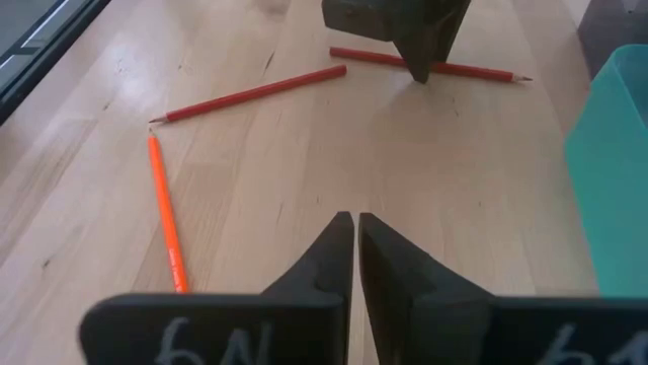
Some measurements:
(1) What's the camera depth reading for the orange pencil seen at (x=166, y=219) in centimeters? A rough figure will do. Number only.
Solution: 22
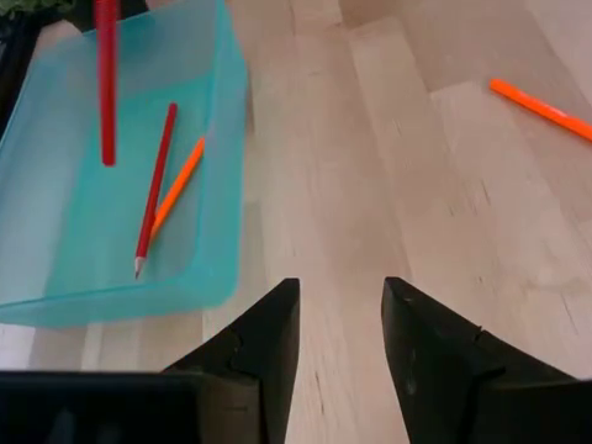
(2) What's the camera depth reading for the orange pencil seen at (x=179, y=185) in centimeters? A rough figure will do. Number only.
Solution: 32
